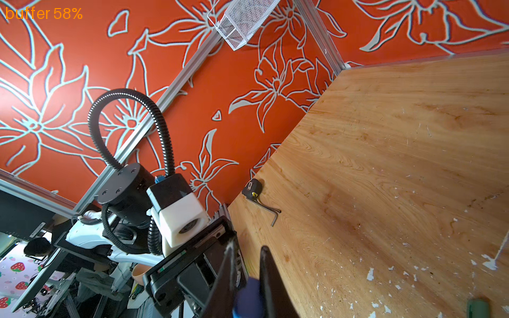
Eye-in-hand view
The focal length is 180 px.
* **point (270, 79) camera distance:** 27.4 inches
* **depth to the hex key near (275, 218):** 20.6 inches
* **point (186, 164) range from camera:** 27.0 inches
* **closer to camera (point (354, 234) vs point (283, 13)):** point (354, 234)
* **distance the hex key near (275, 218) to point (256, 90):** 17.4 inches
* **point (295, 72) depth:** 28.3 inches
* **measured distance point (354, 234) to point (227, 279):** 14.8 inches
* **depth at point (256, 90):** 27.2 inches
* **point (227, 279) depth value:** 2.8 inches
